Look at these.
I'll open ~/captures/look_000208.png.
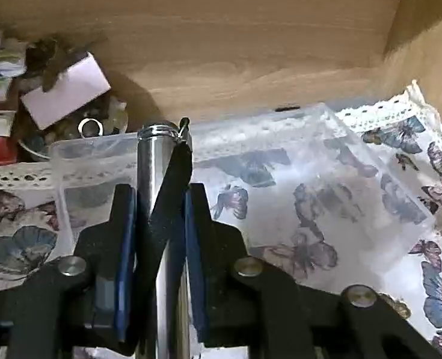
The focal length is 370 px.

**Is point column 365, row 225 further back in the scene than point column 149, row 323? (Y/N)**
Y

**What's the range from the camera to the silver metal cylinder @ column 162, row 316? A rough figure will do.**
about 10cm

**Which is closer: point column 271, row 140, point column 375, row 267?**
point column 375, row 267

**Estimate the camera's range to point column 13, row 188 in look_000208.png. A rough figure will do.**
about 27cm

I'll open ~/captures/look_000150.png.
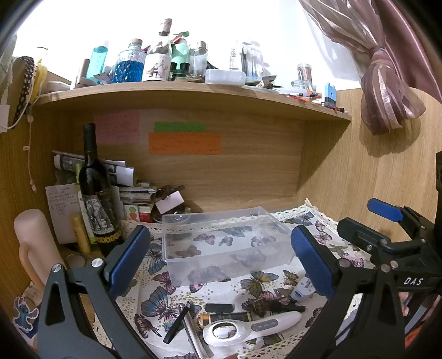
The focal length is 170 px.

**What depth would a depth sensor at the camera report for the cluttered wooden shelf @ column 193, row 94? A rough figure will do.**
about 27cm

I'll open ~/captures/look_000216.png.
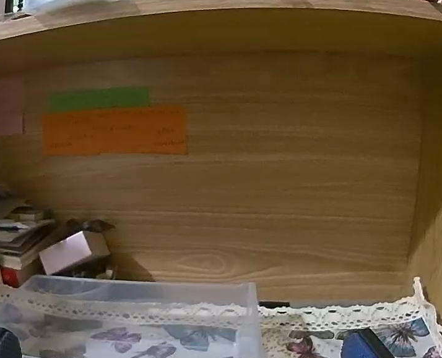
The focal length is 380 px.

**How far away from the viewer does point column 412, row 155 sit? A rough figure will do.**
about 47cm

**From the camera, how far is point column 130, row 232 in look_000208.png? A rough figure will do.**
about 10cm

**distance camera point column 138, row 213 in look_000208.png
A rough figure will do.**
about 11cm

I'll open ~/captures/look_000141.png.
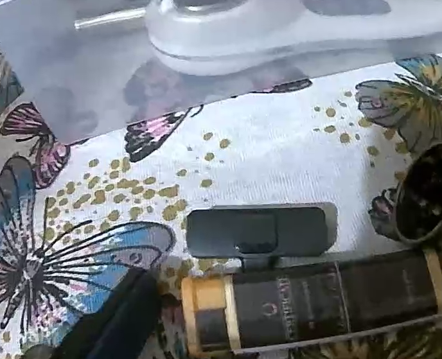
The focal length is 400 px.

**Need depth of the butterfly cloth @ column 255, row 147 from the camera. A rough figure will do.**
about 14cm

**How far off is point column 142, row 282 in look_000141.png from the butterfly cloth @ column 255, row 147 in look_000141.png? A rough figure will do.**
about 6cm

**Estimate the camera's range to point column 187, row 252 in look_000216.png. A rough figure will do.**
about 52cm

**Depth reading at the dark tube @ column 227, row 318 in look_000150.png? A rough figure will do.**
about 19cm

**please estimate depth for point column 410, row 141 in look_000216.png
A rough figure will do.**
about 47cm

